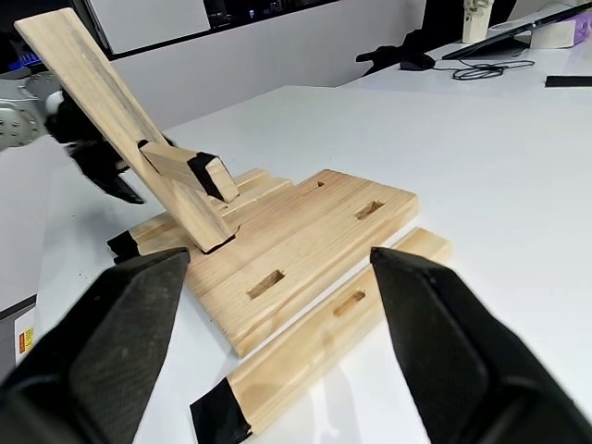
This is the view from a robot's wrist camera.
The camera's distance to the spot at (314, 180) comes out to 35.8 cm.
Between the spot at (333, 383) and the spot at (313, 161), the object deeper in the scene is the spot at (313, 161).
Measured from the camera, the closer of the spot at (561, 165) and the spot at (199, 339) is the spot at (199, 339).
Depth-wise, of the spot at (372, 166) and the spot at (348, 215), the nearer is the spot at (348, 215).
The distance of the spot at (348, 215) from the spot at (199, 339) is about 17.8 cm.
